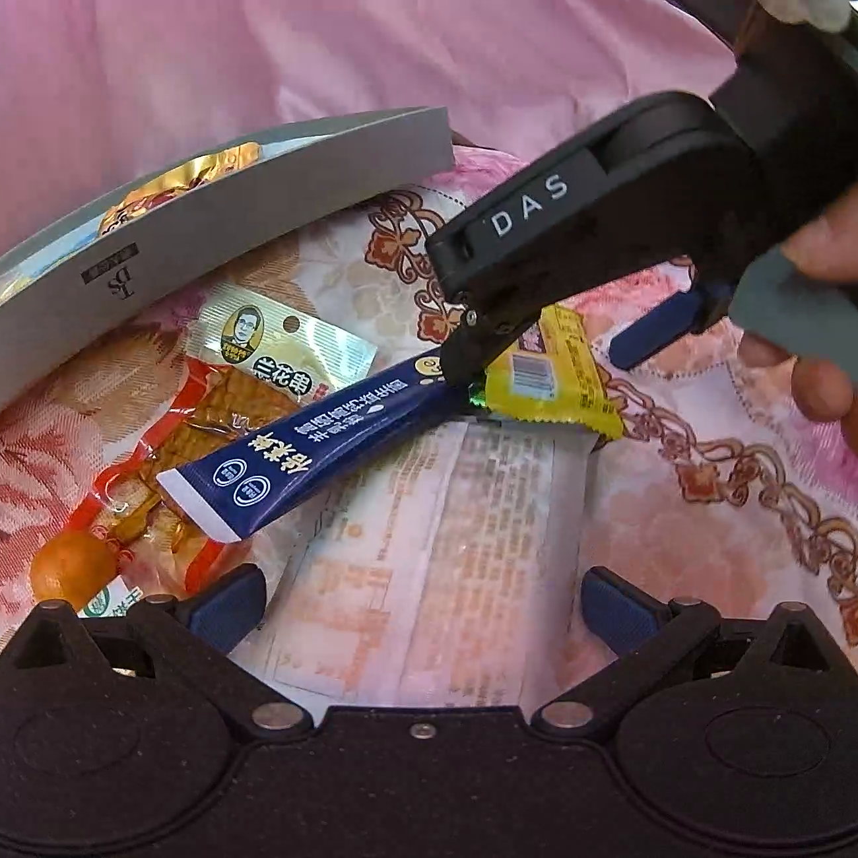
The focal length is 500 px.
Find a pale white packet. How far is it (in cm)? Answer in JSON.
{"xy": [434, 585], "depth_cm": 12.9}
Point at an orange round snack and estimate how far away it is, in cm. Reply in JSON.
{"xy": [74, 564], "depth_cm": 13.5}
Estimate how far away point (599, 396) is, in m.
0.18
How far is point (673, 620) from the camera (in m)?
0.08
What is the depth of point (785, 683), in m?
0.06
